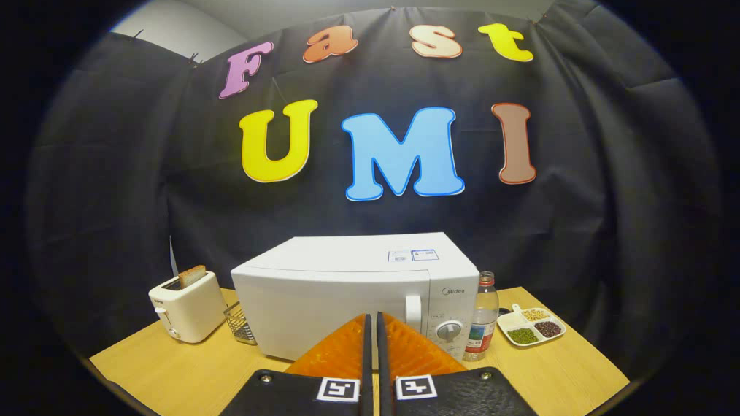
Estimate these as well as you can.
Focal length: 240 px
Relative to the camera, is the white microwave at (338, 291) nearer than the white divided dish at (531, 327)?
Yes.
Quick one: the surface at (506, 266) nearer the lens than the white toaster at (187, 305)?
No.
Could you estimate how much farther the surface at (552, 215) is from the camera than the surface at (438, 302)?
The gap is 287 mm.
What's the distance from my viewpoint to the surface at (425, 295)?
The depth is 285 mm.
